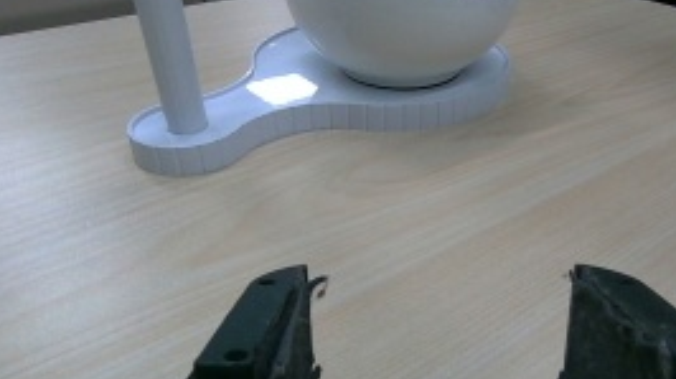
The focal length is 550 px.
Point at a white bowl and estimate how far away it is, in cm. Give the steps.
Position in the image: (390, 21)
Endpoints: (298, 25), (507, 25)
Apparent size = 507 - 298 = 209 px
Actual size: about 11.2 cm
Distance = focal length * actual size / apparent size = 550 * 11.2 / 209 = 29.5 cm
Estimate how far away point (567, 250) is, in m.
0.23
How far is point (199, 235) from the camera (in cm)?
22.7
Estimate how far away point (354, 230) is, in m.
0.23
